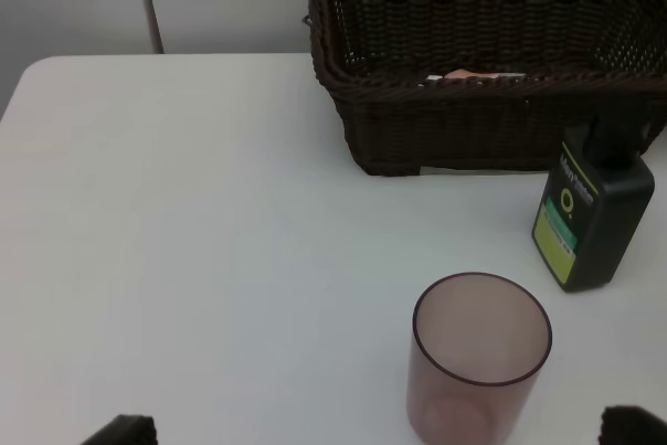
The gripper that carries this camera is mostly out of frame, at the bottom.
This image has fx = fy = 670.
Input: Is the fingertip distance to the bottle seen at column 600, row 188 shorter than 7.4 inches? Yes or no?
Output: No
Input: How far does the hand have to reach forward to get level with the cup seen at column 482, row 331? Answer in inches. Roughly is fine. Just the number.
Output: 9
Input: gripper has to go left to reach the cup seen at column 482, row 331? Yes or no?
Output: No
